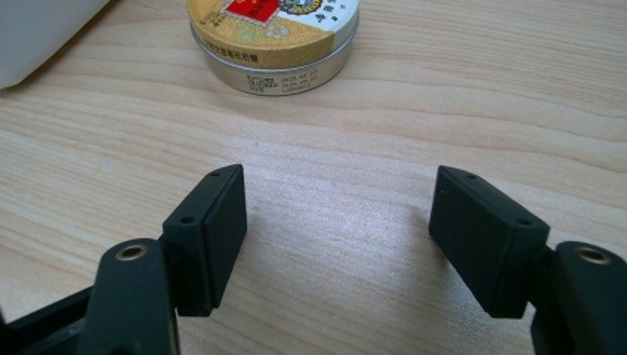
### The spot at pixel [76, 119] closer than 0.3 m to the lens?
Yes

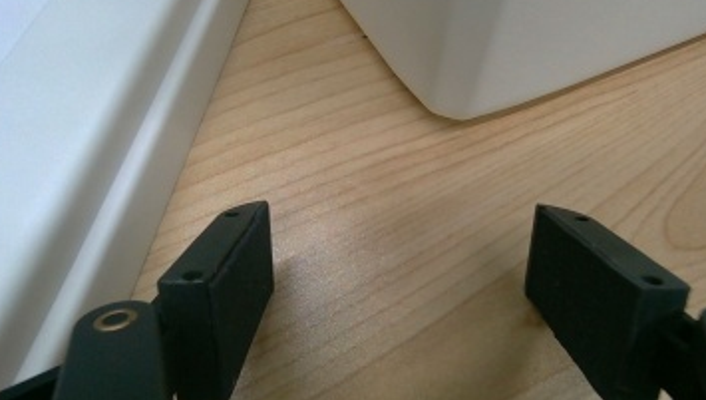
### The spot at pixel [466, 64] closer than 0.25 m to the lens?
Yes

